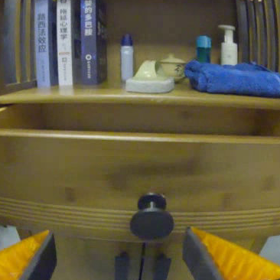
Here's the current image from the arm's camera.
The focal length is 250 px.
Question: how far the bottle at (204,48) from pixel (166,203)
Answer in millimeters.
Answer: 502 millimeters

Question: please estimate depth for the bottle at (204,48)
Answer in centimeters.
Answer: 58.3 centimeters

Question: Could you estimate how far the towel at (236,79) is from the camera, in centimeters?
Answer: 41.2 centimeters

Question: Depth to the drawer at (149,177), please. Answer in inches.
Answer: 9.0 inches

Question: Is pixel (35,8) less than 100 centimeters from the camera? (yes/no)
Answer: Yes

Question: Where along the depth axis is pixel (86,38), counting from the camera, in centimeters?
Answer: 51.0 centimeters

